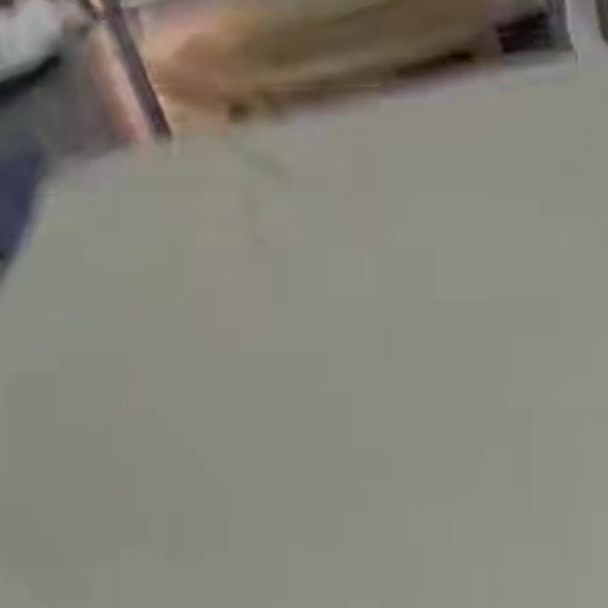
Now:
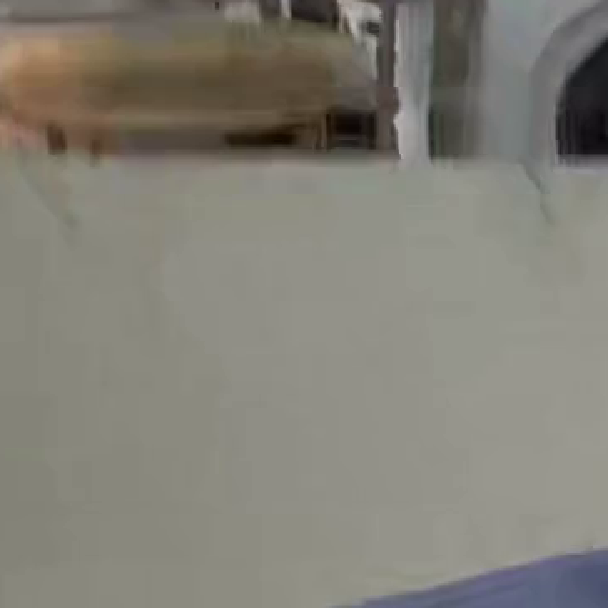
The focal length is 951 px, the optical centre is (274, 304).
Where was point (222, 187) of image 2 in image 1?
[420, 115]
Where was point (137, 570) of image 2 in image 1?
[433, 506]
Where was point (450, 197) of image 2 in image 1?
out of view
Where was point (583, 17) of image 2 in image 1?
out of view
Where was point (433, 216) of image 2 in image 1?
out of view
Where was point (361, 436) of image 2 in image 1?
out of view
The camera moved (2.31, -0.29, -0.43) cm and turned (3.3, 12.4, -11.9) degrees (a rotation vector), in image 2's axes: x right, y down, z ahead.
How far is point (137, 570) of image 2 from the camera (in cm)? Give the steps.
In image 1: (433, 506)
Lens distortion: too large to triangulate
Estimated depth ≈ 46.7 cm
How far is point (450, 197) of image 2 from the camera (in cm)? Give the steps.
In image 1: out of view, so can't triangulate
Estimated depth ≈ 88.8 cm
